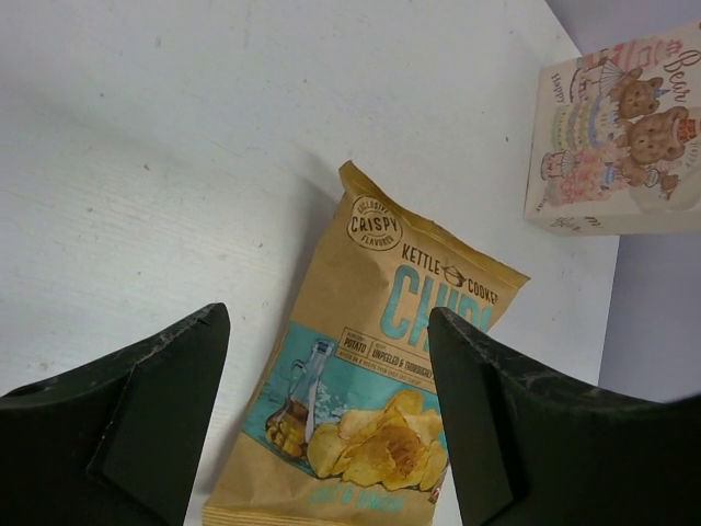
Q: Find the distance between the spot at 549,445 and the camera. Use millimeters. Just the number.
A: 62
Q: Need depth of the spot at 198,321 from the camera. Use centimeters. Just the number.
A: 12.2
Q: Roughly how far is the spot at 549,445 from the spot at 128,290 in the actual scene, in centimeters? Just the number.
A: 26.5
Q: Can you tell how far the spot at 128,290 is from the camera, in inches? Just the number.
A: 10.6
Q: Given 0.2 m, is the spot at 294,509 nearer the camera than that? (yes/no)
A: No
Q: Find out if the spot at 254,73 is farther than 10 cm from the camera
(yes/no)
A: Yes
